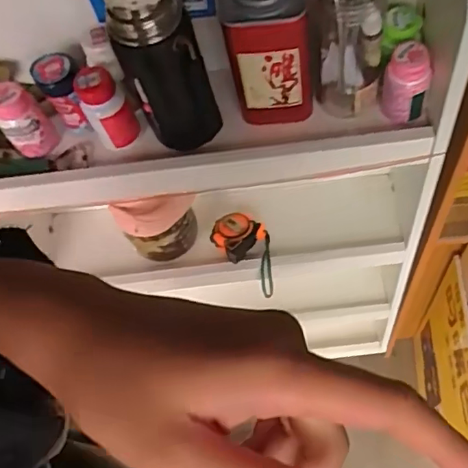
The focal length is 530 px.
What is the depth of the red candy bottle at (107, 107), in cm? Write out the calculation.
Endpoints: (86, 67), (127, 147)
True size ~ 10.0 cm
Apparent size = sqrt((127 - 86)**2 + (147 - 67)**2) = 90 px
Depth = focal length * true size / apparent size = 530 * 10.0 / 90 = 58.9 cm
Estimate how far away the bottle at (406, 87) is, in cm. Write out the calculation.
Endpoints: (415, 40), (398, 123)
True size ~ 9.0 cm
Apparent size = sqrt((415 - 398)**2 + (123 - 40)**2) = 85 px
Depth = focal length * true size / apparent size = 530 * 9.0 / 85 = 56.1 cm
